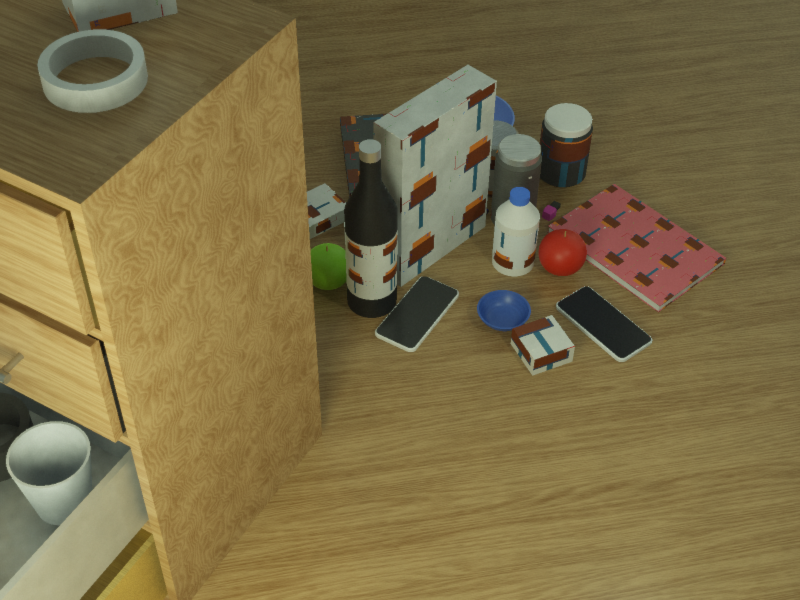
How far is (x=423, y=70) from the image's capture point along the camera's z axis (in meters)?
2.27

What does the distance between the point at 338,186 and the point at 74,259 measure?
1008 millimetres

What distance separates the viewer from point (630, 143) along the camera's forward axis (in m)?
2.12

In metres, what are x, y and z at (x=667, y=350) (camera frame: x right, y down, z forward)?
(0.396, 0.075, 1.789)

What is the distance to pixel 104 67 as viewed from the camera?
1133 millimetres

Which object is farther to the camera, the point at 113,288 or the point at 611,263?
the point at 611,263

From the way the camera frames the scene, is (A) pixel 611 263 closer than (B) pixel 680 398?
No

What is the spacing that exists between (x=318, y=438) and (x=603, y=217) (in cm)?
62.5

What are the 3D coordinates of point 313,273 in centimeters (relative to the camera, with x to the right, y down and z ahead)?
(-13.1, -4.0, 182.9)

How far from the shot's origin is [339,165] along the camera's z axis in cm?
207.5

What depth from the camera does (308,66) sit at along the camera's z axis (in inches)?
89.48

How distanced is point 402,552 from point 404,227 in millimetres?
493

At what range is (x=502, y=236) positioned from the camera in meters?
1.84

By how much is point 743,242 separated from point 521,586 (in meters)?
0.74

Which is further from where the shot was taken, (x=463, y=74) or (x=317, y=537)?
(x=463, y=74)

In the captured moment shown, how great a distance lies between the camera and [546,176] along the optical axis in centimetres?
203.0

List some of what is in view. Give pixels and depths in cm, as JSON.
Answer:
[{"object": "book", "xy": [640, 247], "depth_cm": 192.0}]

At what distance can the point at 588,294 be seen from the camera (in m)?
1.86
